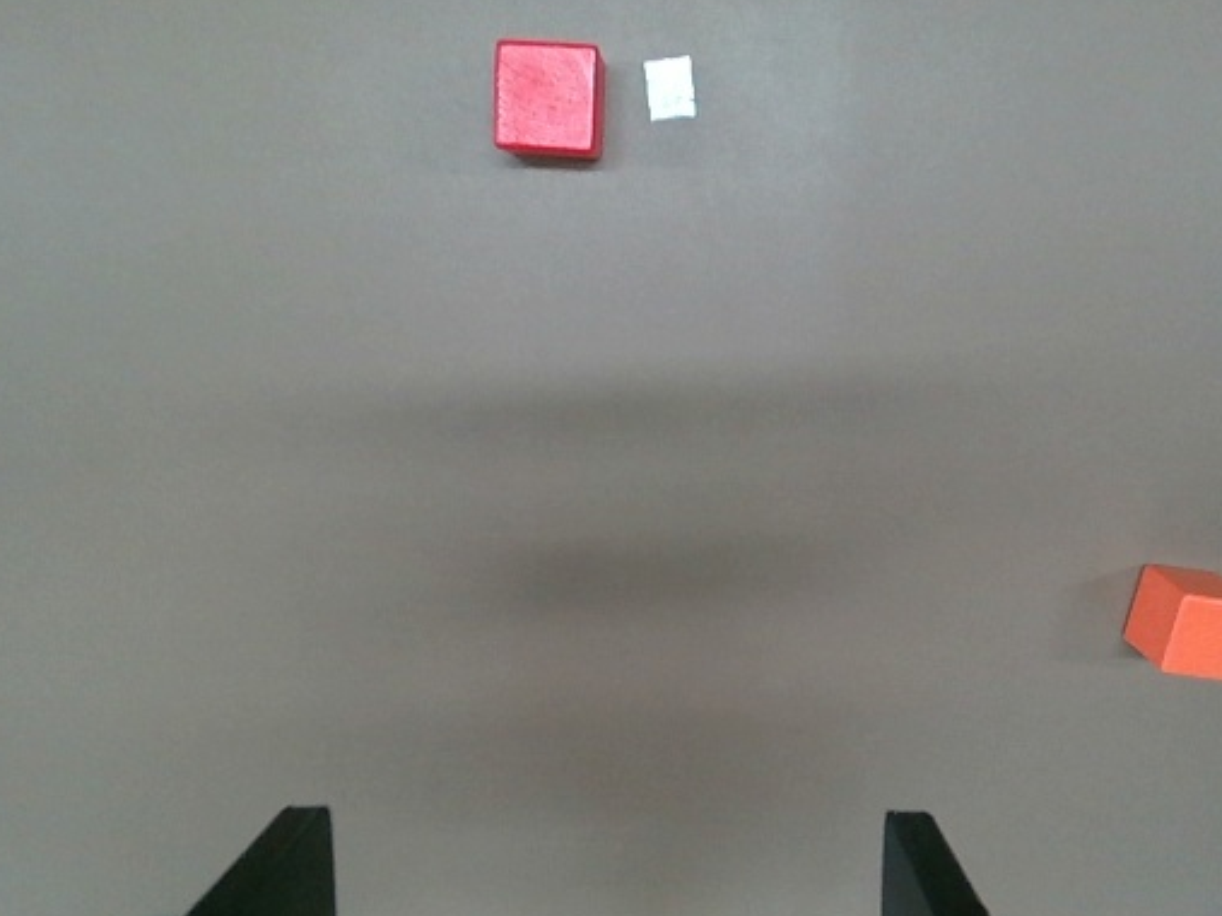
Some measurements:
[request] The small white scrap — depth? Measure in cm. Answer in JSON.
[reply] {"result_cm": 48.6}
[request] Not the length, the width: how wide is the red block? Measure in cm. Answer in JSON.
[reply] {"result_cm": 5.3}
[request] Along the viewing direction, how far away is the orange cube? Measure in cm. Answer in JSON.
[reply] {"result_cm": 51.8}
[request] Checking: how far is the red block from my camera right now? Measure in cm. Answer in JSON.
[reply] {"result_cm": 44.2}
